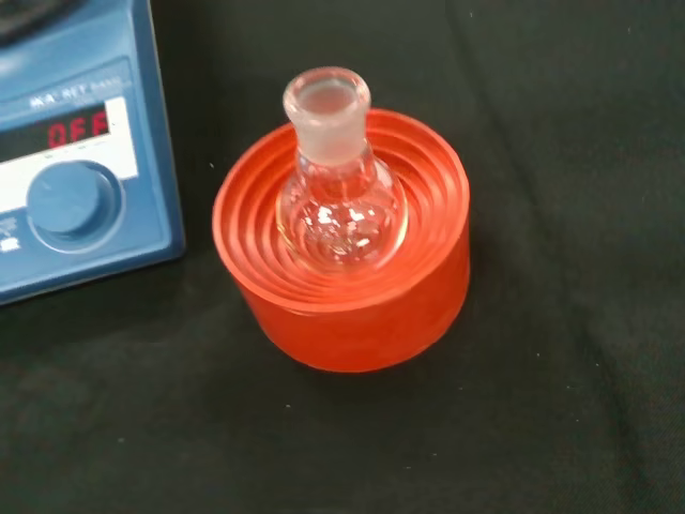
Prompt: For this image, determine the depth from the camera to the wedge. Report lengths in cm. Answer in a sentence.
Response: I don't see any wedge in this image.

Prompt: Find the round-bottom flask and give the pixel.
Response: 339,194

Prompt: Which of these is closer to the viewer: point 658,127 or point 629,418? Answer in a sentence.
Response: Comparing point 658,127 with point 629,418, the nearer to the camera is point 629,418.

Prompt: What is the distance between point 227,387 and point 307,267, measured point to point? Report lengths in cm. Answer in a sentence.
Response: The real-world distance between point 227,387 and point 307,267 is approximately 5.9 centimetres.

